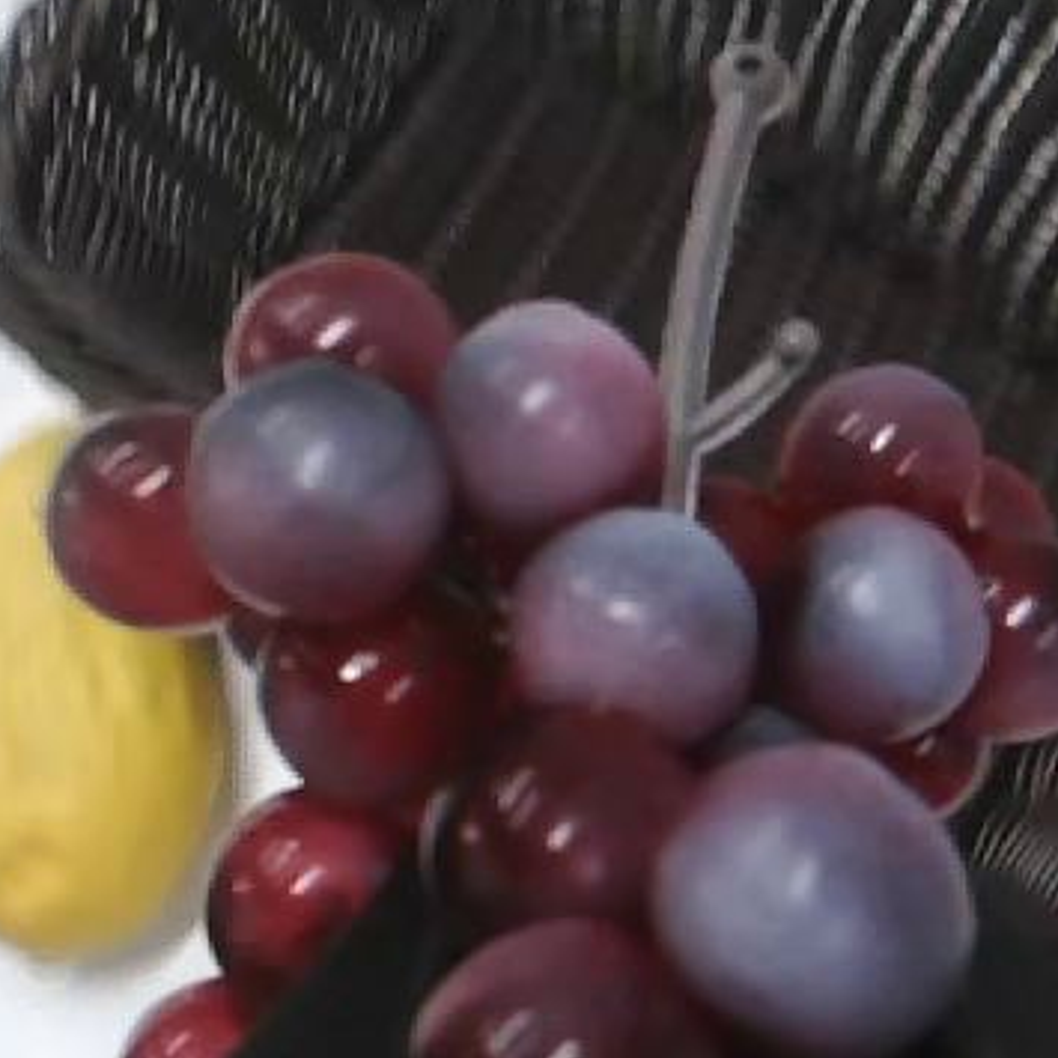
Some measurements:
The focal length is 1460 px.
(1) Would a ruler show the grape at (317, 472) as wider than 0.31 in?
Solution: yes
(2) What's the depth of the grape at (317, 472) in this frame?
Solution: roughly 0.104 m
